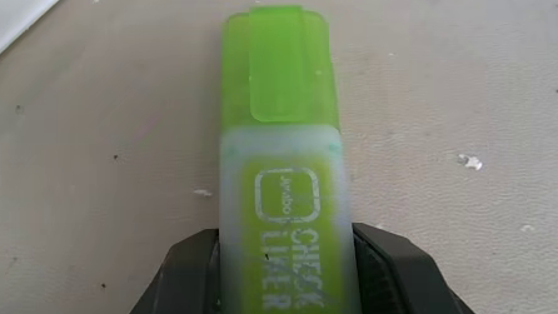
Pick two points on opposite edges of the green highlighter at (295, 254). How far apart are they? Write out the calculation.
Actual span ≈ 2.3 cm
Edges: (222, 257), (353, 253)
Span in pixels = √((353 − 222)² + (257 − 253)²) = 131 px
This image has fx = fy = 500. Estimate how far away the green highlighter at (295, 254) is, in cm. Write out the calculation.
Depth = focal length × actual span ÷ span in pixels = 500 × 2.3 ÷ 131 = 8.8 cm
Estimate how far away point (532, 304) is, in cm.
9.8
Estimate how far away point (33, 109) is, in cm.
12.4
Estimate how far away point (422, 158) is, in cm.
11.5
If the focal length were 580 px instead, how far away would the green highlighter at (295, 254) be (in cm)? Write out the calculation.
Depth = focal length × actual span ÷ span in pixels = 580 × 2.3 ÷ 131 = 10.2 cm
